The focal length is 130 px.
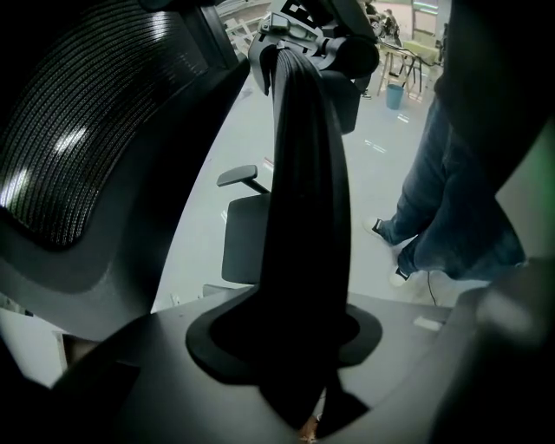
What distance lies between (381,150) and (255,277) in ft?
5.07

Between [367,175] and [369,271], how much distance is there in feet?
2.66

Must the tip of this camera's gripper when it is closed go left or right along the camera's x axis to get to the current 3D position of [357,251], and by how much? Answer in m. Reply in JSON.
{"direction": "right", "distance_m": 0.572}

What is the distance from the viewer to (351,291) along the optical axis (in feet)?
2.72

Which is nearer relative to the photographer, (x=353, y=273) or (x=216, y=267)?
(x=353, y=273)

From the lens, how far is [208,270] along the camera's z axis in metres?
1.28

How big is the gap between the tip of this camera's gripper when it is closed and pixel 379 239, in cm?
104.5

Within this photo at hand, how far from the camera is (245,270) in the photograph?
1.991 ft

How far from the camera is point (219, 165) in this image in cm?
188.0

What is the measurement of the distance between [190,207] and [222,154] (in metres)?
1.02

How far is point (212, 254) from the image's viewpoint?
133.9 centimetres

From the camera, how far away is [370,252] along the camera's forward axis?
85.0 cm

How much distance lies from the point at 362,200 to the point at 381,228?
11.35 inches

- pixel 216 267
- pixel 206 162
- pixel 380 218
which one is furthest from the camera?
pixel 206 162

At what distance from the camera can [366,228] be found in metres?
0.89

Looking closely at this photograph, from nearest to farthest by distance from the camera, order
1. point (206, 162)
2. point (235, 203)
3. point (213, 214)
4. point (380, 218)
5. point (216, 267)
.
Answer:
point (235, 203) < point (380, 218) < point (216, 267) < point (213, 214) < point (206, 162)

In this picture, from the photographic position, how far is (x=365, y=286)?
800 millimetres

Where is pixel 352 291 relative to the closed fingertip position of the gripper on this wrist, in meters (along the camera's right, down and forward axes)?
(0.522, 0.472, 0.718)

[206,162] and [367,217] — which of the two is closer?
[367,217]

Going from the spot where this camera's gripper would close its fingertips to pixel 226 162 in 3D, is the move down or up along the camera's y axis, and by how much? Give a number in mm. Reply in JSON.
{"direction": "up", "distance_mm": 947}

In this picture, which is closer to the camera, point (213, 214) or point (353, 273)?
point (353, 273)

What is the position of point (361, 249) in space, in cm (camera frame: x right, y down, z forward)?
(60.6, 21.4, 88.5)

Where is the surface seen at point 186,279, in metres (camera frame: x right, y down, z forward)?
(-1.220, 0.758, 1.384)

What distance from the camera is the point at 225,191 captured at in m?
1.58

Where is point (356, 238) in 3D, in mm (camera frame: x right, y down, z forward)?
(583, 138, 917)

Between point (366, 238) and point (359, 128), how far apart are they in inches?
49.28

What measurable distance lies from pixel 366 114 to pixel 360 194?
1205 mm
